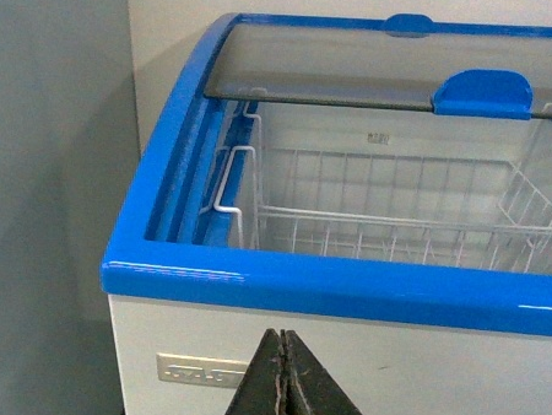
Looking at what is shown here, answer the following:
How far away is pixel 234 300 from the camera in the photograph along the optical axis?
0.28 metres

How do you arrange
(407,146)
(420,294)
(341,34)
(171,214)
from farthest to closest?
(407,146)
(341,34)
(171,214)
(420,294)

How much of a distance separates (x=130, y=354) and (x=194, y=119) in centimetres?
20.4

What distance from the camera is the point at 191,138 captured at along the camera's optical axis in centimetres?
39.8

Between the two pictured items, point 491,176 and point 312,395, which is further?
point 491,176

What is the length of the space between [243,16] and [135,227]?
0.49 metres

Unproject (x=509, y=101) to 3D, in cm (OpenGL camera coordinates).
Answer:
(19.0, 8.6, -42.2)

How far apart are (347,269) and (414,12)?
58.2cm

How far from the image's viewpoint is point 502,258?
68.1 centimetres

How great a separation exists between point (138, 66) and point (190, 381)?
0.62 metres

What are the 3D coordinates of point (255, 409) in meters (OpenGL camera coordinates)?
(-0.003, -0.031, -0.072)

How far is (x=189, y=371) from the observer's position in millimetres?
309

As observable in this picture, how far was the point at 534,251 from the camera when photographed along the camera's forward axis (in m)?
0.64

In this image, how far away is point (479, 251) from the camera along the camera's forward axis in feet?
2.25

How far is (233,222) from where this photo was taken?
0.40 metres

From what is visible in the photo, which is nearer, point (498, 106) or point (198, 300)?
point (198, 300)

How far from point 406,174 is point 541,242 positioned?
0.23 meters

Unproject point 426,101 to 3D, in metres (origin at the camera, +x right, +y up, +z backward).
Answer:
(0.126, 0.089, -0.433)

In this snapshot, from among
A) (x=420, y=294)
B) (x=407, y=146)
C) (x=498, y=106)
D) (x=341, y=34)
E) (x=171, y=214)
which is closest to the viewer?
(x=420, y=294)

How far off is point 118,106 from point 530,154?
61.8 centimetres

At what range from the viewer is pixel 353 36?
2.036ft

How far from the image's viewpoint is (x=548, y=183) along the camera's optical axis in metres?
0.70

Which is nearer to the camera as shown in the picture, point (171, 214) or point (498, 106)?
point (171, 214)
